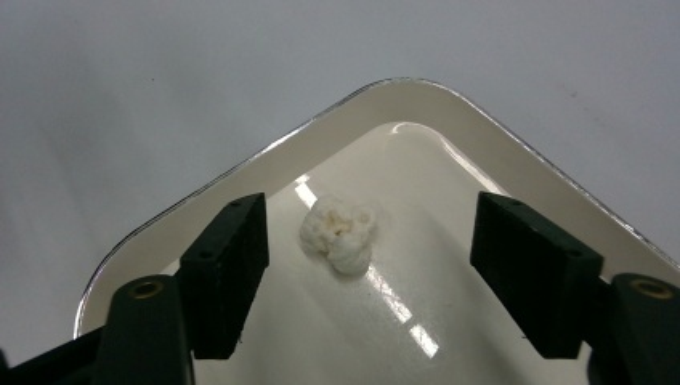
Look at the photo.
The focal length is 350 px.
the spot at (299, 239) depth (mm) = 126
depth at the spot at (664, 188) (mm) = 129
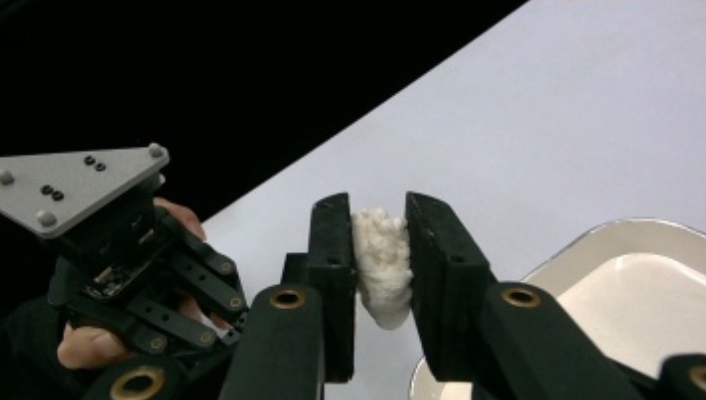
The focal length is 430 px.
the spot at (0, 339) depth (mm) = 296
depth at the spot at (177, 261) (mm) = 228
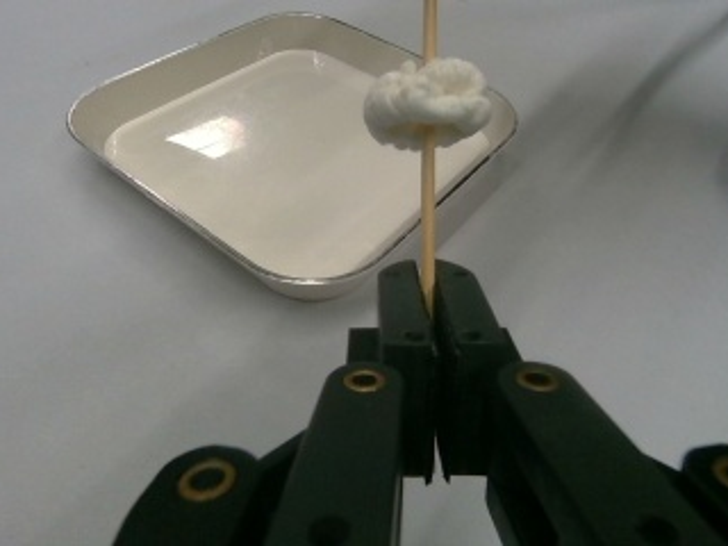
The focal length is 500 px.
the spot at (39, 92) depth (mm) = 236
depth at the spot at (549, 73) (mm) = 286
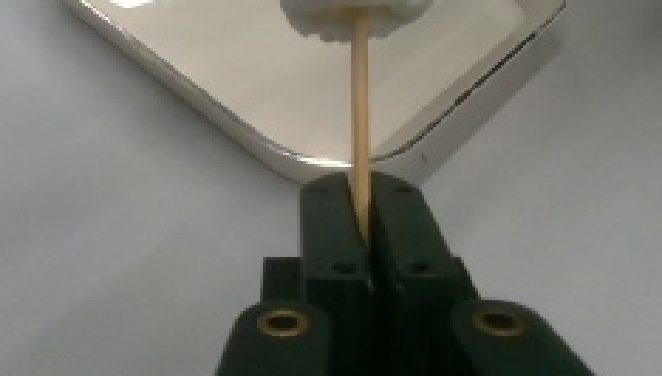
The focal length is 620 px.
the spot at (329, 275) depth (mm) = 77
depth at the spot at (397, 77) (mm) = 210
